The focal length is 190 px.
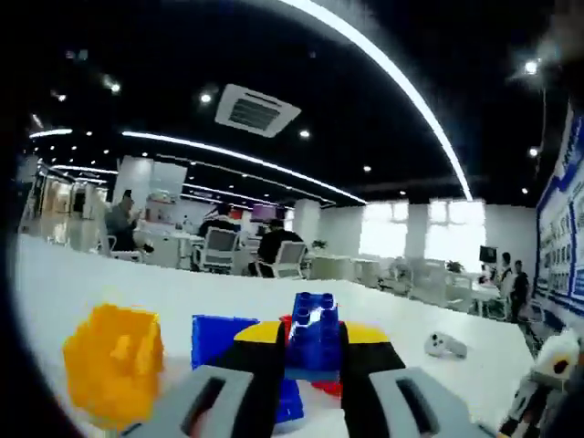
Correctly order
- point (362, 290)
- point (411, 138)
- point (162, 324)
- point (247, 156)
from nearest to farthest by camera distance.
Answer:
point (162, 324) → point (362, 290) → point (411, 138) → point (247, 156)

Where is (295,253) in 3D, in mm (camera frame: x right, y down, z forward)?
(-143, 222, 2465)

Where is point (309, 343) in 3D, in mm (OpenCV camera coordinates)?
(2, 58, 92)

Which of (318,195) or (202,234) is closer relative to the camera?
(202,234)

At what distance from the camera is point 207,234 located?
2188mm

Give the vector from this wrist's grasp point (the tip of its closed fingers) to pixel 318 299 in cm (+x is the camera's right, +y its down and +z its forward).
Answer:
(1.0, -0.9, -0.4)

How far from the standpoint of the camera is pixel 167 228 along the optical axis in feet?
9.573

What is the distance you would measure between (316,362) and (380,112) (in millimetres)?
2801

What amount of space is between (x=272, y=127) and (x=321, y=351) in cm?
273.2

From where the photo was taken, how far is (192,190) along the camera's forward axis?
4710 mm

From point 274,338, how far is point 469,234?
5.072 metres

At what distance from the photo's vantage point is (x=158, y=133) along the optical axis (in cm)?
245.3

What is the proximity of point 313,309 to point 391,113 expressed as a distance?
2779 millimetres

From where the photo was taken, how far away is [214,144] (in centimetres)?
316.8

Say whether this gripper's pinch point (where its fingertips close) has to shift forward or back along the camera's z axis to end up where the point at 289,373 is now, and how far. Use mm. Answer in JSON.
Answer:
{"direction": "back", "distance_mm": 43}

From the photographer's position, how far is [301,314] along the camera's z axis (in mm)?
108

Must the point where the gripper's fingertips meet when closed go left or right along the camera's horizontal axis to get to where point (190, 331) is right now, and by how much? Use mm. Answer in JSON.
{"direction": "left", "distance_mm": 235}

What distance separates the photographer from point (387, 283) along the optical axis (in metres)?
3.988

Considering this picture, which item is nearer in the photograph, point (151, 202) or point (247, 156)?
point (151, 202)

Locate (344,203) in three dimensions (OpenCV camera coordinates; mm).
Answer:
(1178, -1015, 5820)

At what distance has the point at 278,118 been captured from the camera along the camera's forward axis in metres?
2.077

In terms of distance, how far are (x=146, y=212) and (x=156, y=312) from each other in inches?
140.57

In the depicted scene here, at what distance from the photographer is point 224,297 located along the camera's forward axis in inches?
21.83

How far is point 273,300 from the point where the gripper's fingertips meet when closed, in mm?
562

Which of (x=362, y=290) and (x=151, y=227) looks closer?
(x=362, y=290)

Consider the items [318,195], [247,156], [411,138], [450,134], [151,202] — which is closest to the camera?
[450,134]

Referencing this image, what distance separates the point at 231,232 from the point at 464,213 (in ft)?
16.437
